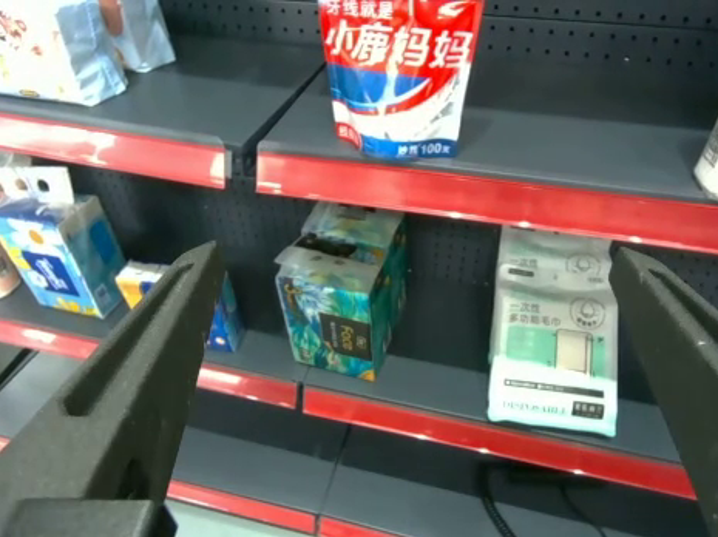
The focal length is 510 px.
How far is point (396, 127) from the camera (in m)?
0.447
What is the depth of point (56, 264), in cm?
72.8
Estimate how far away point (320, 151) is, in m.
0.475
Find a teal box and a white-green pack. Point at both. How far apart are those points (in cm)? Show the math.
Teal box: at (54, 236), depth ≈ 69.5 cm
White-green pack: at (553, 341), depth ≈ 69.5 cm
Gap across the image ≈ 70.0 cm
Depth gap = 69.5 - 69.5 = 0.0 cm
Straight-line distance = √(gap across the image² + depth gap²) = √(70.0² + 0.0²) = 70.0 cm
